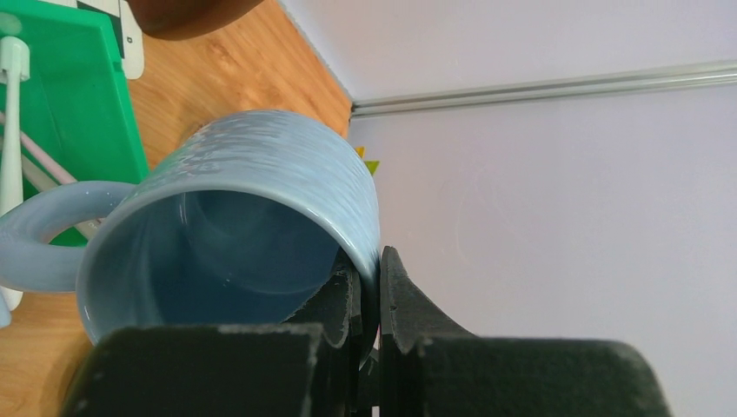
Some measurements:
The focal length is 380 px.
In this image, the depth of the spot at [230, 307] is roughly 0.160 m.
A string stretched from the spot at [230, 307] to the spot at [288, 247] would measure 0.035 m.
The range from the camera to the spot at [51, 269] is 0.109 m.
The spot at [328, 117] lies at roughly 0.728 m from the camera.
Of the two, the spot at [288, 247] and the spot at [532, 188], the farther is the spot at [532, 188].
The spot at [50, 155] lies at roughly 0.289 m from the camera.
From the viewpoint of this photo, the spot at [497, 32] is 0.634 m away.
